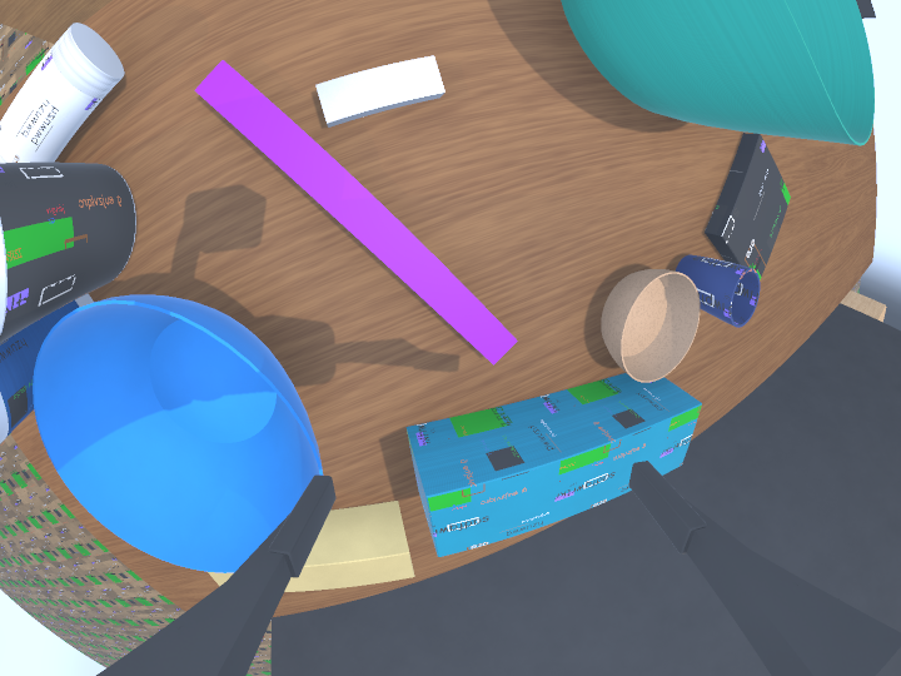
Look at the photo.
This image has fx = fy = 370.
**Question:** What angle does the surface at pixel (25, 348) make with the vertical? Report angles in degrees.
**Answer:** 0

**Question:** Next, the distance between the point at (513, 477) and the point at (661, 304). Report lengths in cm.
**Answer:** 18

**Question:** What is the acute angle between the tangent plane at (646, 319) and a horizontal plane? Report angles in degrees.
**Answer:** 0

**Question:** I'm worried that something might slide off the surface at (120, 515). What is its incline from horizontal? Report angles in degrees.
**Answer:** 79

